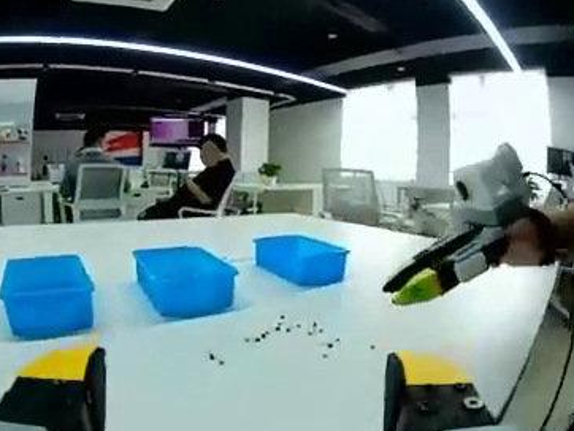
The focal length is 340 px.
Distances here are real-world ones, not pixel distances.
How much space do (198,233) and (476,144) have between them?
380.0 centimetres

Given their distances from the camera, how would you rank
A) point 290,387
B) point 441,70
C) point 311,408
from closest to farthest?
point 311,408
point 290,387
point 441,70

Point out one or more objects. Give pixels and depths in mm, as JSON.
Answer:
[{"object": "counter", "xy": [229, 427], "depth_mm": 218}, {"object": "resistors", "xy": [287, 330], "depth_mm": 393}]

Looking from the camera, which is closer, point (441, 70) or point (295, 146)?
point (441, 70)

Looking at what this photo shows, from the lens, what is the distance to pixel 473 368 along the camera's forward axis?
29.6 centimetres

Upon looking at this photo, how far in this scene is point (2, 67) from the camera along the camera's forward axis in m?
3.07

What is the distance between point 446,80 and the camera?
12.446 ft

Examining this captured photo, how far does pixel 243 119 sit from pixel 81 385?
16.247 ft

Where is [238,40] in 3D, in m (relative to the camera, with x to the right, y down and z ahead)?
(-0.503, -2.018, 3.445)

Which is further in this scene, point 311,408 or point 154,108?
point 154,108

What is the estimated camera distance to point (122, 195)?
260.2cm

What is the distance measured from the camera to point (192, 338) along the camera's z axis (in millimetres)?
354

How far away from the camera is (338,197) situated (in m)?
2.54

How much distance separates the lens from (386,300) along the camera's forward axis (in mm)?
507

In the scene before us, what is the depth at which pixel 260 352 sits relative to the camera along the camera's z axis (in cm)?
33.9

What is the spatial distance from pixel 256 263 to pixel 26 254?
52.1 centimetres

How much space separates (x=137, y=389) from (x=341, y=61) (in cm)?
452.6

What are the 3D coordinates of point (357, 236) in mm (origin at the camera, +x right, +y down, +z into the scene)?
(222, 67, 1029)
